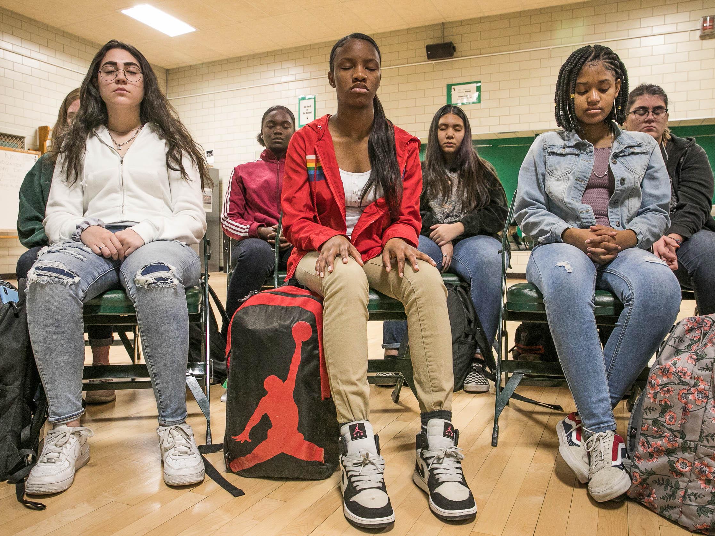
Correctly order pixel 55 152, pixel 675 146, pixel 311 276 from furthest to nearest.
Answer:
pixel 675 146, pixel 55 152, pixel 311 276

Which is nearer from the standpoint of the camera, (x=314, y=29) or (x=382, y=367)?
(x=382, y=367)

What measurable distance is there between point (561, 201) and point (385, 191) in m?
0.61

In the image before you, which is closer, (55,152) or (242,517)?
(242,517)

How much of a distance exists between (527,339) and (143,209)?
5.48 feet

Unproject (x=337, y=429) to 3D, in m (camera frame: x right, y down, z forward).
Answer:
(-0.06, 0.46, 1.61)

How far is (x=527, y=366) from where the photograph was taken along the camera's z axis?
1943 millimetres

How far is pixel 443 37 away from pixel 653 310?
742 centimetres

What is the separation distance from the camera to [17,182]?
739cm

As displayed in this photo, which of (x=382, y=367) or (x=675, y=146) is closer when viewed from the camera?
(x=382, y=367)

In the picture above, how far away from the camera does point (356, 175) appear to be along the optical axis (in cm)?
193

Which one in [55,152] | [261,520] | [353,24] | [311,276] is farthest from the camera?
[353,24]

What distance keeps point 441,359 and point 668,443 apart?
569mm

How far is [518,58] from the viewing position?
305 inches

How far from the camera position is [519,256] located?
7.96 metres

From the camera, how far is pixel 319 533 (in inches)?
50.8

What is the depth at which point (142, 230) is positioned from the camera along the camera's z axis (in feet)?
5.94

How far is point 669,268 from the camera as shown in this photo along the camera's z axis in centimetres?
170

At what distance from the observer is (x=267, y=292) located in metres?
1.68

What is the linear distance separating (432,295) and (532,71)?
7036mm

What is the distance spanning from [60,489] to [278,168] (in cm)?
203

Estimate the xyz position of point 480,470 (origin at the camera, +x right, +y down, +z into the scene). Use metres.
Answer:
(0.36, 0.60, 1.66)

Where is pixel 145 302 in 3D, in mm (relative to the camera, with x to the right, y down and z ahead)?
(-620, 100, 1628)
